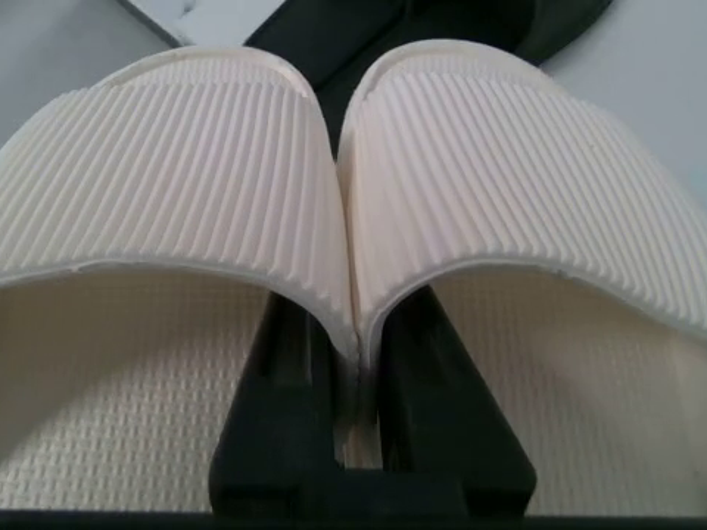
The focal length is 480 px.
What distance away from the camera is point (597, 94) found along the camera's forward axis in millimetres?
313

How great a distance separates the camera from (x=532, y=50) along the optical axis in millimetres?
312

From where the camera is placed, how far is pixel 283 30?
0.334 m

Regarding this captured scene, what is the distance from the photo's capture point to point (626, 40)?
1.085ft

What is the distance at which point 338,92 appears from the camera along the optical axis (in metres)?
0.309

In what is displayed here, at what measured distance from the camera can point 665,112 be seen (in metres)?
0.306
